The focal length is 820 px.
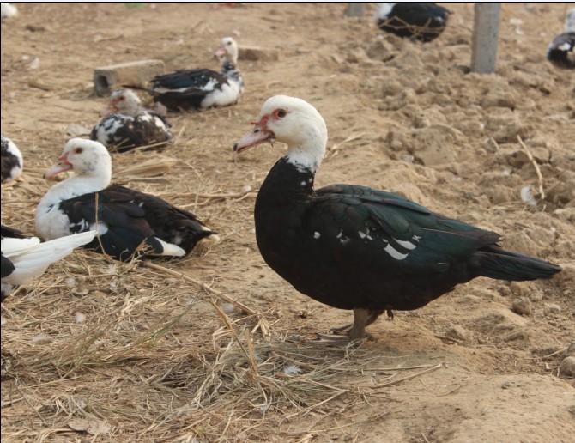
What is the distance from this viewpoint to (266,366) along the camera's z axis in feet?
12.6

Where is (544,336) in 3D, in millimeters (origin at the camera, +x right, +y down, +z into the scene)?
(1331, 598, 4242)

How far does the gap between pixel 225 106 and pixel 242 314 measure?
464 centimetres

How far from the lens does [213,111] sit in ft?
28.5

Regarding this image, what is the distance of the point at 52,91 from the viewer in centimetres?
925

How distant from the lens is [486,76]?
29.9 ft

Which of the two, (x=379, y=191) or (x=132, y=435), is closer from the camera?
(x=132, y=435)

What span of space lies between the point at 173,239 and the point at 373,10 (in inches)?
409

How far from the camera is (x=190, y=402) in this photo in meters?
3.47

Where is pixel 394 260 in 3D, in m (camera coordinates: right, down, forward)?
(0.50, 0.18, 3.83)

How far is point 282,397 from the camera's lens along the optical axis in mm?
3580

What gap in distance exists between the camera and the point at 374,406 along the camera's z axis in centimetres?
348

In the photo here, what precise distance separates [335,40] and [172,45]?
2.38 metres

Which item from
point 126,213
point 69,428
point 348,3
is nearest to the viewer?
point 69,428

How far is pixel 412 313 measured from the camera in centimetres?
464

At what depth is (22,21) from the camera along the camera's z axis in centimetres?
1235

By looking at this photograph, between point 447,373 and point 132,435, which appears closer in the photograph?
point 132,435

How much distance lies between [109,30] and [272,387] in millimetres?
9618

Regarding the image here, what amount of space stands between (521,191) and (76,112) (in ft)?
15.6

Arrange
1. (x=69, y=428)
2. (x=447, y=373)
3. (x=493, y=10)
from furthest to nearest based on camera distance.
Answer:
1. (x=493, y=10)
2. (x=447, y=373)
3. (x=69, y=428)

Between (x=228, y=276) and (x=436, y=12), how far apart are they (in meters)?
7.56

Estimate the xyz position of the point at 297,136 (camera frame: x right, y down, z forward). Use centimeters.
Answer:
(5, -42, 403)

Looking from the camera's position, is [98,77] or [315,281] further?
[98,77]
